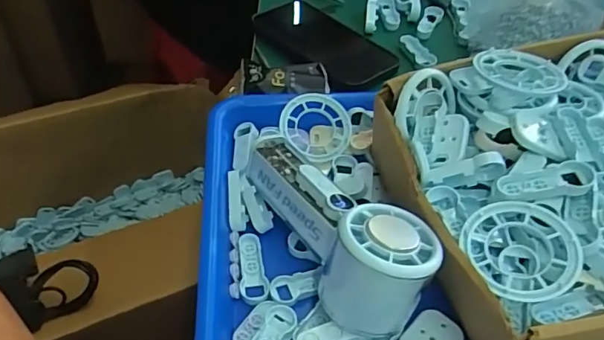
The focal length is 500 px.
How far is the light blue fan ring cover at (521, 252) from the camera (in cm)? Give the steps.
Edge pixels: (460, 247), (582, 247)
True span ~ 6.4 cm
Span in pixels = 582 - 460 = 122 px
Distance = focal length * true span / span in pixels = 500 * 6.4 / 122 = 26.2 cm
